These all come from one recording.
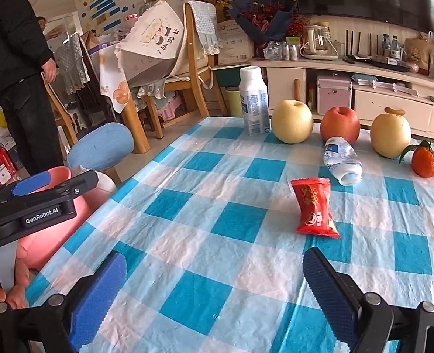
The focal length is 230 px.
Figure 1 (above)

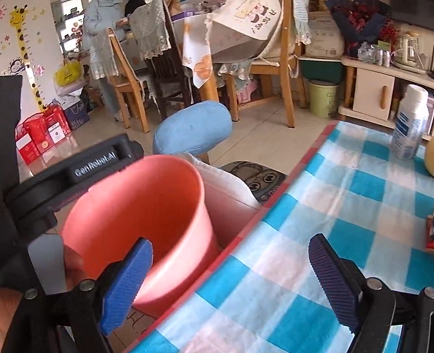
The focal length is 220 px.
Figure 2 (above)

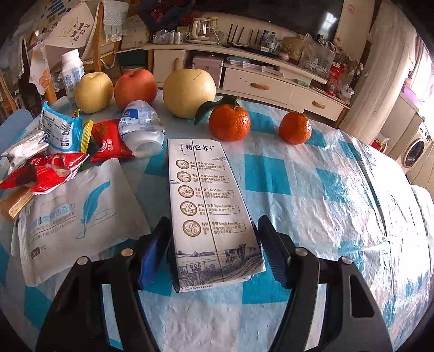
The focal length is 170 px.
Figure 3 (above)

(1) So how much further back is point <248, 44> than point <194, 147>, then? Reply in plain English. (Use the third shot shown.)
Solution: Taking point <194, 147> as the reference, point <248, 44> is farther away by 0.911 meters.
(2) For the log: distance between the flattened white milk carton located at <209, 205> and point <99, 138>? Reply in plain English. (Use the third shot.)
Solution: The flattened white milk carton located at <209, 205> and point <99, 138> sit about 0.161 meters from each other.
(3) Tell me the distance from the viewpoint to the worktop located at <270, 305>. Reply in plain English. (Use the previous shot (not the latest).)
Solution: From the lens, the worktop located at <270, 305> is about 0.182 meters away.
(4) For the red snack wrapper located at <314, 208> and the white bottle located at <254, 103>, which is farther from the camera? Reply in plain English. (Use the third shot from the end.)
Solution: Of the red snack wrapper located at <314, 208> and the white bottle located at <254, 103>, the more remote from the camera is the white bottle.
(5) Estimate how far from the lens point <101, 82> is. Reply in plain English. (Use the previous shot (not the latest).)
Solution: The estimated depth of point <101, 82> from the camera is 1.907 meters.
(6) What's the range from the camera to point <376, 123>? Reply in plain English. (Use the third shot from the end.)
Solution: In camera coordinates, point <376, 123> has a depth of 0.312 meters.
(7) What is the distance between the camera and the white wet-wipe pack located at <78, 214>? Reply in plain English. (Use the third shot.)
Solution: By my estimate, the white wet-wipe pack located at <78, 214> is 0.098 meters from the camera.
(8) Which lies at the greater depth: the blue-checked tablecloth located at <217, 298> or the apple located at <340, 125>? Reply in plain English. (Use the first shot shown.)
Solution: Comparing how far the blue-checked tablecloth located at <217, 298> and the apple located at <340, 125> are from the camera, the farther is the apple.
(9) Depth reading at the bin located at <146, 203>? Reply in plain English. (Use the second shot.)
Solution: The camera sees the bin located at <146, 203> at a depth of 0.351 meters.
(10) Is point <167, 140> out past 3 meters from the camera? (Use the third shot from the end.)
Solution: No
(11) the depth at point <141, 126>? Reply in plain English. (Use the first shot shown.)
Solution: The depth of point <141, 126> is 1.434 meters.
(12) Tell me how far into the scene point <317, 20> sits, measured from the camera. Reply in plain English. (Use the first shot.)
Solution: The camera is separated from point <317, 20> by 1.145 meters.
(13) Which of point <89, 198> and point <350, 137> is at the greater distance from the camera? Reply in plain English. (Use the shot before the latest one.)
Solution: Of point <89, 198> and point <350, 137>, the more distant from the viewpoint is point <350, 137>.
